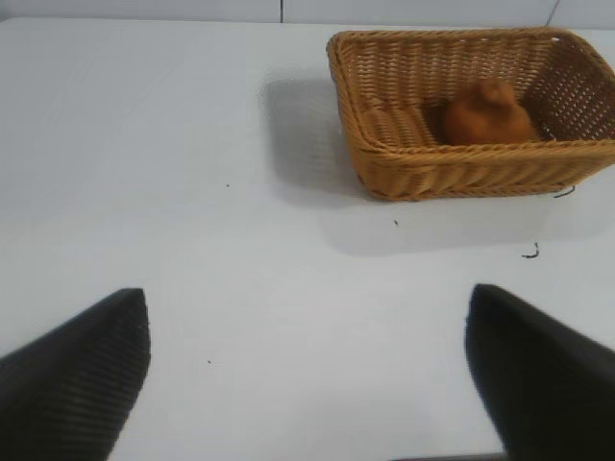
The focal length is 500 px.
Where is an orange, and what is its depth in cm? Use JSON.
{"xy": [488, 113], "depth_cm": 47.8}
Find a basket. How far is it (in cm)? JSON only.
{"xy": [453, 173], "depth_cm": 43.1}
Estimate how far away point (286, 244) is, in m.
0.443
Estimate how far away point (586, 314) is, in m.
0.417
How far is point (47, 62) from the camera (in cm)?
58.5
